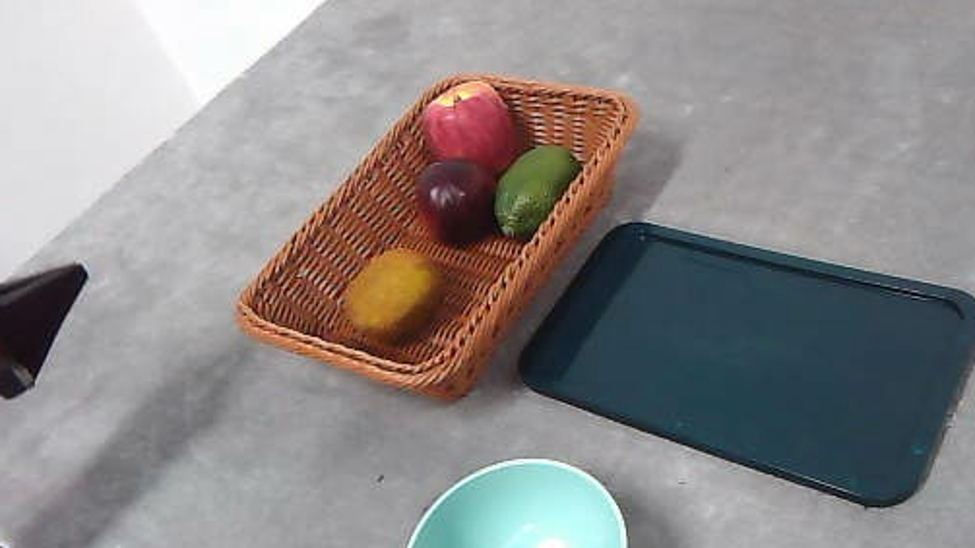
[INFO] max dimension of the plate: 270 mm.
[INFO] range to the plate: 555 mm.
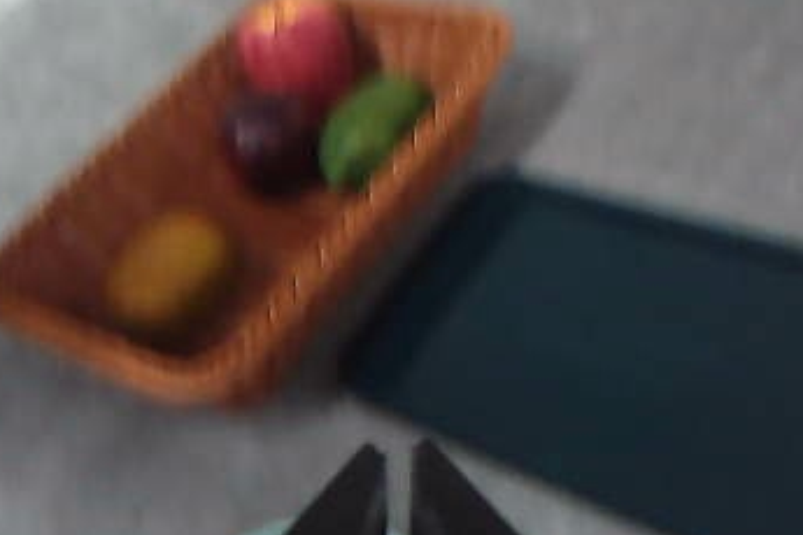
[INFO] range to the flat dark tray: 460 mm.
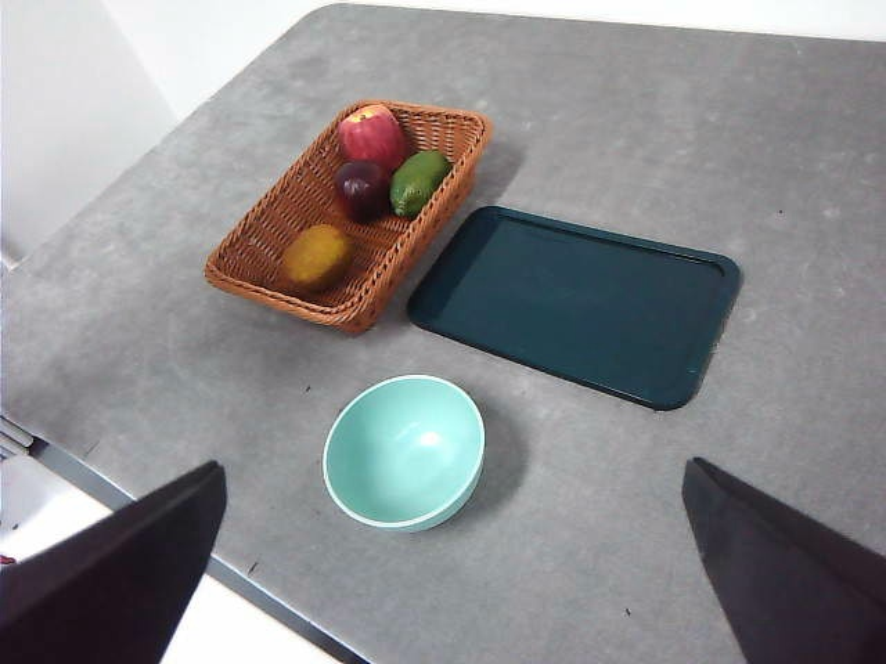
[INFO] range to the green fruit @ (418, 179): 619 mm.
